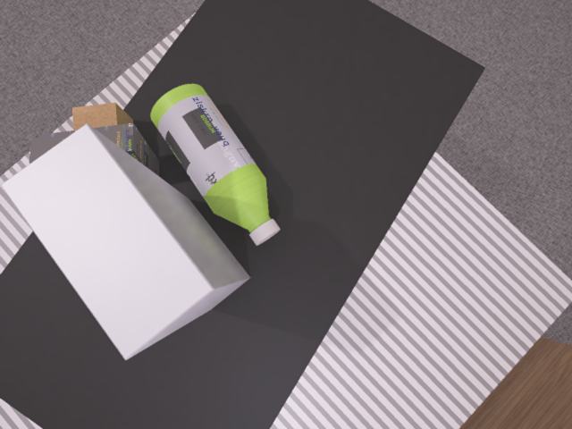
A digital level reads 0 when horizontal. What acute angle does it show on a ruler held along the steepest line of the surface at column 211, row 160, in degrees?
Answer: 8
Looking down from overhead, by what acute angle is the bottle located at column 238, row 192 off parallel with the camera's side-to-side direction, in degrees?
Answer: 55
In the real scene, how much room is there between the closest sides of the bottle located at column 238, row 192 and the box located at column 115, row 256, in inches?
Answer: 0.5
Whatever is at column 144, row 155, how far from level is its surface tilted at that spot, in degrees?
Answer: 90
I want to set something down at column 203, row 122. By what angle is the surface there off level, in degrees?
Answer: 18
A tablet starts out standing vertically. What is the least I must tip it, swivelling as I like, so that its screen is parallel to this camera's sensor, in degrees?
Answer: 82
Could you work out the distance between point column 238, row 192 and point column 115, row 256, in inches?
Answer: 7.0
